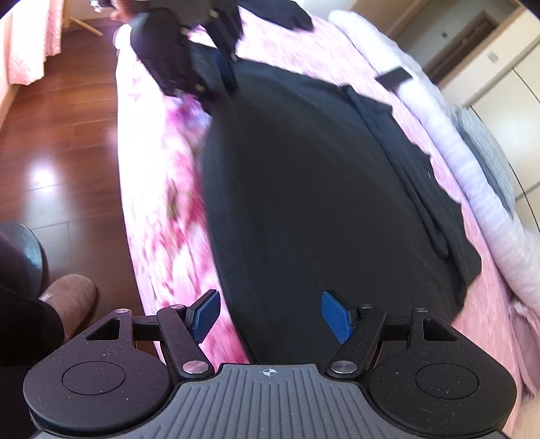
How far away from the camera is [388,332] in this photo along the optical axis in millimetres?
81

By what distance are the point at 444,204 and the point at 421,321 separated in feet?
1.409

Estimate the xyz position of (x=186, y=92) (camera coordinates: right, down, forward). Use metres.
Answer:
(-0.063, -0.112, 0.171)

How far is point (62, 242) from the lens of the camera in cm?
52.2

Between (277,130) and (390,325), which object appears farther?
(277,130)

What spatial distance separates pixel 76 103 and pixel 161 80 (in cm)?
94.5

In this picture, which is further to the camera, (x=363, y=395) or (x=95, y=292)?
(x=95, y=292)

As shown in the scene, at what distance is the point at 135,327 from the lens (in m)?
0.079

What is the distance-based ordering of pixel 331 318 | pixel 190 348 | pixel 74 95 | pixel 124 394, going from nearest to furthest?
pixel 124 394
pixel 190 348
pixel 331 318
pixel 74 95

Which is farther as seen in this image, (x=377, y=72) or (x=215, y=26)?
(x=377, y=72)

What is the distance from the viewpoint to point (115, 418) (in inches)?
1.31

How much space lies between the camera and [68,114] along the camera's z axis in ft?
2.156

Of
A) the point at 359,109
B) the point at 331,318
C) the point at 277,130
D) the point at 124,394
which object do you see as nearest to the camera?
the point at 124,394

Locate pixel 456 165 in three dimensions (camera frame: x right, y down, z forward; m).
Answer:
(0.666, -0.230, 0.665)

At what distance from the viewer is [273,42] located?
0.422 metres

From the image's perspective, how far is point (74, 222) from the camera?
0.559 metres

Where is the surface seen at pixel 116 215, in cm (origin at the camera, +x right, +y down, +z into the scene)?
(-42.6, -4.7, 63.1)

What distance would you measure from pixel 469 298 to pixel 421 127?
0.574 metres

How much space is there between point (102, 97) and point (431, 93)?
1.319 m

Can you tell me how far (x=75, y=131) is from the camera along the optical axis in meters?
0.650

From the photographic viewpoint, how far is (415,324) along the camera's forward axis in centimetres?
7.3

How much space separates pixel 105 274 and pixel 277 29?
782 millimetres

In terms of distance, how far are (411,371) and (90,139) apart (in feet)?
3.152
